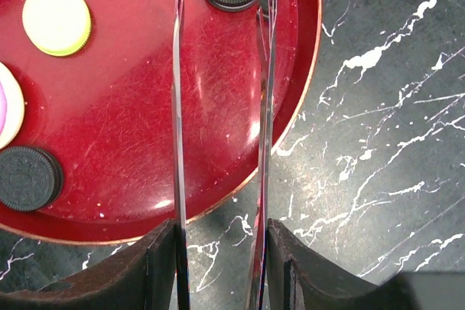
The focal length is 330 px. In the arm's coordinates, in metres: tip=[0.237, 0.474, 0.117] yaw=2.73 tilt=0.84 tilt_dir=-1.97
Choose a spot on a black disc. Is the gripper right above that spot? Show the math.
Black disc: at (26, 168)
Going straight down, the gripper lands at: (227, 206)
Error right in the picture ≈ -0.136 m
Error up in the picture ≈ 0.029 m
Picture right, in the arm's axes = (cos(yaw), sin(yaw)) = (cos(2.73), sin(2.73)) = (-0.916, 0.400)
Picture up, in the arm's axes = (-sin(yaw), cos(yaw)) = (-0.400, -0.916)
Move = error right × picture right + error up × picture up = -0.136 × (-0.916, 0.400) + 0.029 × (-0.400, -0.916) = (0.113, -0.081) m
New position = tip + move = (0.237, 0.474) + (0.113, -0.081) = (0.350, 0.393) m
Length of the move = √(0.113² + (-0.081)²) = 0.139 m
Lined up (within 0.02 m)? 0.139 ≥ 0.02, so no
